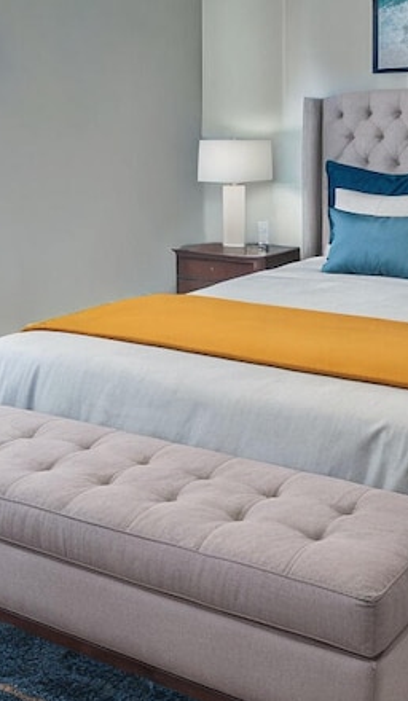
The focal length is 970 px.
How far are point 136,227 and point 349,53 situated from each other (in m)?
1.44

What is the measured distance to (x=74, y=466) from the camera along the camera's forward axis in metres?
2.17

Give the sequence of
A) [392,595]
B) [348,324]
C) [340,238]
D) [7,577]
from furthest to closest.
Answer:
[340,238], [348,324], [7,577], [392,595]

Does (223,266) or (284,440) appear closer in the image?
(284,440)

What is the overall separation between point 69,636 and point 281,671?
0.50 metres

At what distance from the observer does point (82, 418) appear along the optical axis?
8.87ft

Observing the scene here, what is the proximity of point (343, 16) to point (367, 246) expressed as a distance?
1.50m

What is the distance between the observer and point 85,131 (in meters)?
4.69

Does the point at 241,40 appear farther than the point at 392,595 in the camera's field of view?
Yes

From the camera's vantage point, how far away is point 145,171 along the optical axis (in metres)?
5.09

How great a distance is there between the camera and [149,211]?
203 inches

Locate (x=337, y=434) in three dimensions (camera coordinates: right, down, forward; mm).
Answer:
(306, 182, 2274)

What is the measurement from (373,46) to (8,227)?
1.97 metres

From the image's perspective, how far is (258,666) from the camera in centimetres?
172

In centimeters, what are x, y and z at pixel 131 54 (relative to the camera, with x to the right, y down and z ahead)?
(-38, -152, 485)

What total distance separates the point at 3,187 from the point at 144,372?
2029mm

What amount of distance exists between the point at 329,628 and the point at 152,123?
385cm

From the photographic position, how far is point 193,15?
17.0 feet

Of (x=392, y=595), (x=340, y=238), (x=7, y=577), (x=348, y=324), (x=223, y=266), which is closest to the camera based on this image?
(x=392, y=595)

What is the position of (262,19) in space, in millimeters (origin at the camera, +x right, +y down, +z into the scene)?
(310, -1789, 5035)

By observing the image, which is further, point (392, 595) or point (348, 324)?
point (348, 324)

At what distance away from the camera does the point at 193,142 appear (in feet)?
17.7

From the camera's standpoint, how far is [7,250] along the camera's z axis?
14.5 feet
